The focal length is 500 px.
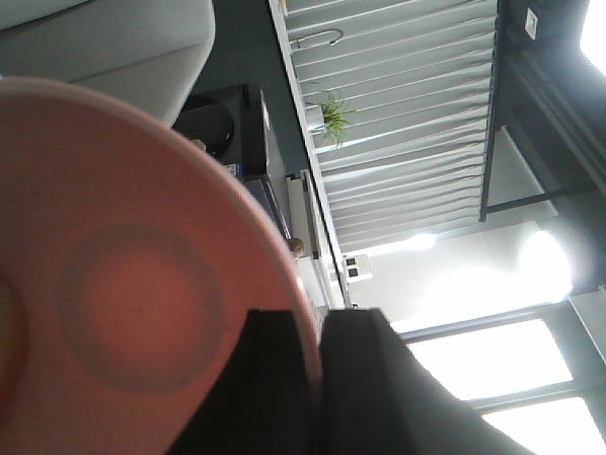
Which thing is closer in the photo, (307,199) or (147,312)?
(147,312)

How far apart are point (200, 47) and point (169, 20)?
78 millimetres

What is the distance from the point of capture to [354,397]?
0.085 m

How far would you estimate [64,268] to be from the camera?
0.158 metres

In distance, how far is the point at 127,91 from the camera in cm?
100.0

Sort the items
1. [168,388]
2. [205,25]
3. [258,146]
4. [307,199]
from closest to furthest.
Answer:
[168,388], [205,25], [258,146], [307,199]

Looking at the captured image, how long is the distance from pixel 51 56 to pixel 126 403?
0.982 m

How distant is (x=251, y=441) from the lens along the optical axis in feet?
0.238

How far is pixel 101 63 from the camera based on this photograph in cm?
97.9

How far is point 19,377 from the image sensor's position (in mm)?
160

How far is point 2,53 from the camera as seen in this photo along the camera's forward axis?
36.88 inches

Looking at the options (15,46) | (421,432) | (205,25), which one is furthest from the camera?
(205,25)

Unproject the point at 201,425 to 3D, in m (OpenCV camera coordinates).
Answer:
(-0.015, 0.030, 0.077)

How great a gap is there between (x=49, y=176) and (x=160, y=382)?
0.069 m

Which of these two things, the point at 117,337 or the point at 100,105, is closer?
the point at 100,105

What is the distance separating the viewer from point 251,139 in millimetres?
1945

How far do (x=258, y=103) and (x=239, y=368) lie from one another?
2.095m

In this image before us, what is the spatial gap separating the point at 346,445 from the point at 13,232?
0.122m

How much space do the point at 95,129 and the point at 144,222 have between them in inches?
1.37

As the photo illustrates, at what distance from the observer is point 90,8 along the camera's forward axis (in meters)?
0.939

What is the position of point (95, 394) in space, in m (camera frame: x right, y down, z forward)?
(-0.066, 0.053, 0.161)

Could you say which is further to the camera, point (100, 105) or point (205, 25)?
point (205, 25)

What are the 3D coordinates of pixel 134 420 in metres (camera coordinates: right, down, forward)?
(-0.051, 0.058, 0.155)
